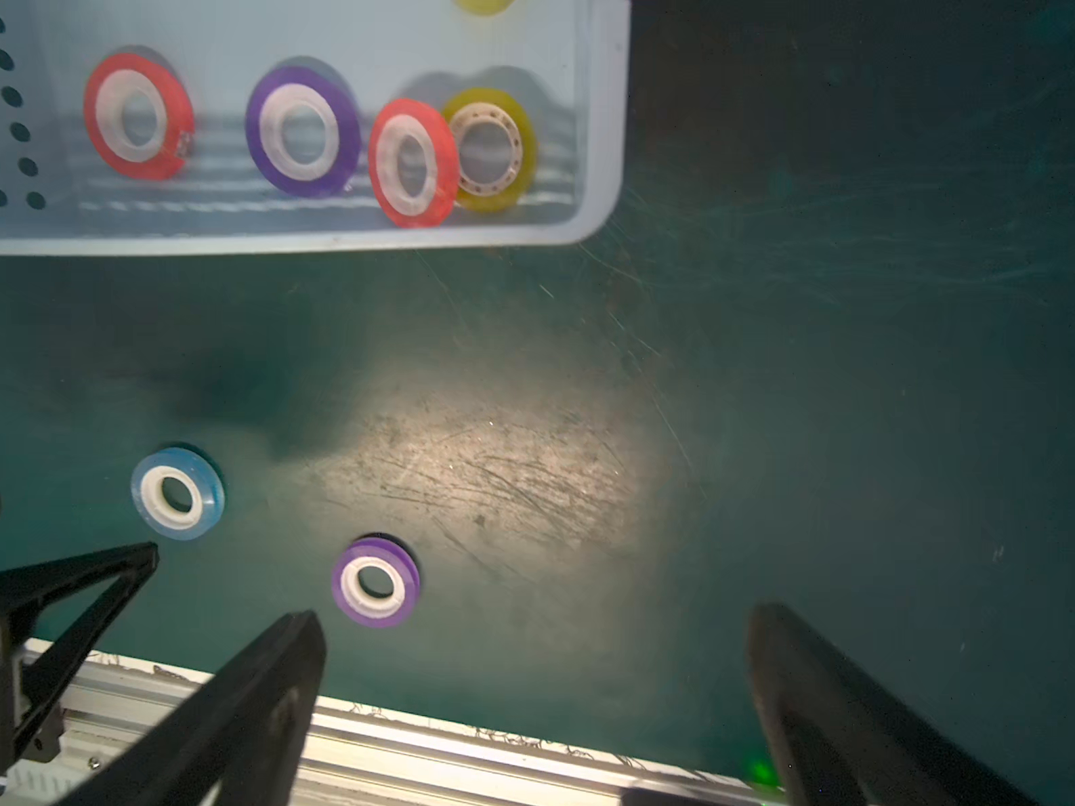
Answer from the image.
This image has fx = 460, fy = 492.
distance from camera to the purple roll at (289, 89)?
around 21.9 centimetres

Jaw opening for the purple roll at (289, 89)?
around 5.8 centimetres

